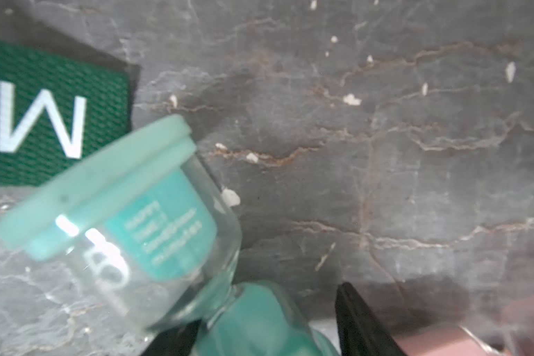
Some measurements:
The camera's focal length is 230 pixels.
(1) Robot, how far are your fingertips from the green tag located at (44, 106)? Answer in cm.
Solution: 9.8cm
